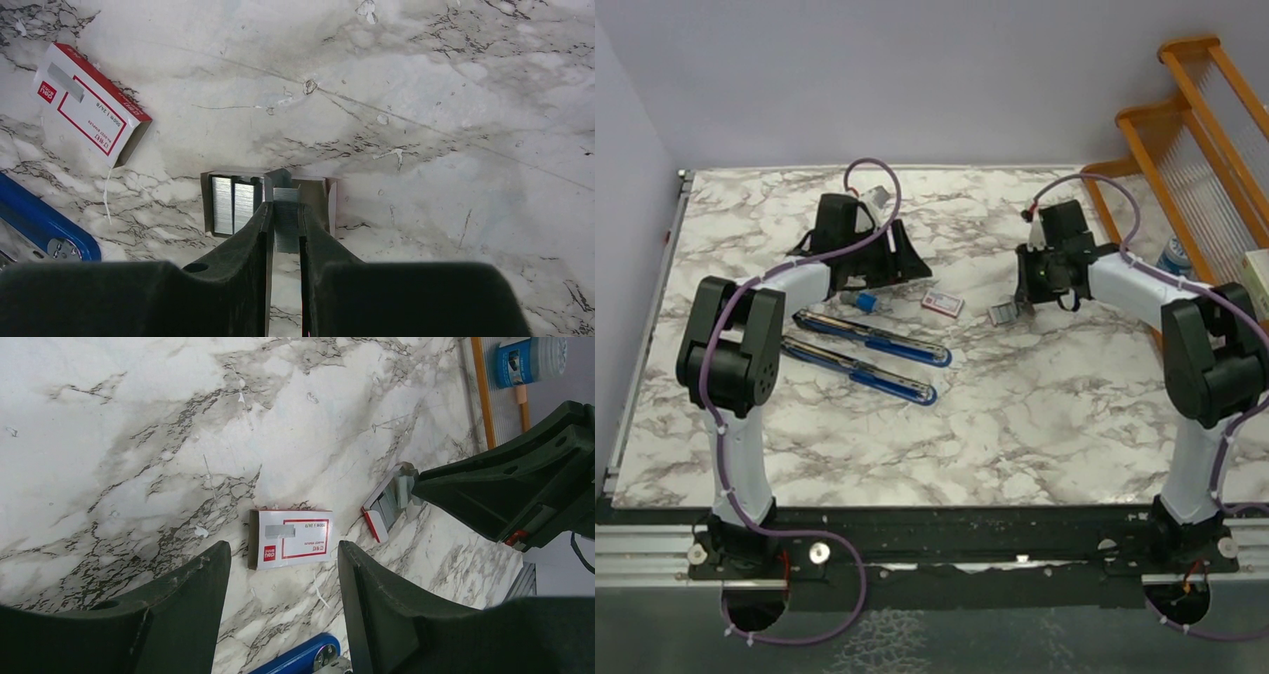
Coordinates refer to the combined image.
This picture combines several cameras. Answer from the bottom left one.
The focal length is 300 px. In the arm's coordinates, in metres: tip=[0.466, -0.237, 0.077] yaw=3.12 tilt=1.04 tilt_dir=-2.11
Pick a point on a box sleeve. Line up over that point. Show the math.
Box sleeve: at (292, 539)
Where the gripper would land: (230, 537)
Gap right in the image ≈ 0.042 m
Gap up in the image ≈ -0.003 m
Image right, in the arm's axes = (cos(yaw), sin(yaw)) = (cos(3.12), sin(3.12)) = (-1.000, 0.022)
Image up, in the arm's axes = (-sin(yaw), cos(yaw)) = (-0.022, -1.000)
Move = gap right × image right + gap up × image up = 0.042 × (-1.000, 0.022) + (-0.003) × (-0.022, -1.000) = (-0.042, 0.004) m
New position = tip + move = (0.466, -0.237) + (-0.042, 0.004) = (0.424, -0.233) m
Length of the move = √((-0.042)² + 0.004²) = 0.042 m
Lined up already (within 0.02 m)? 0.042 ≥ 0.02, so no
